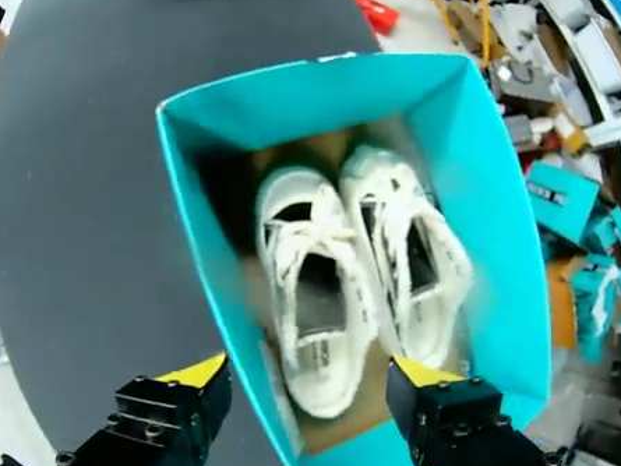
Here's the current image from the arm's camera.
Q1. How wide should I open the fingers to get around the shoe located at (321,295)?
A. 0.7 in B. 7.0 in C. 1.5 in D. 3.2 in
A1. D. 3.2 in

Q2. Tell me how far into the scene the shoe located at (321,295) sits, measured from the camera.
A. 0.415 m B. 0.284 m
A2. B. 0.284 m

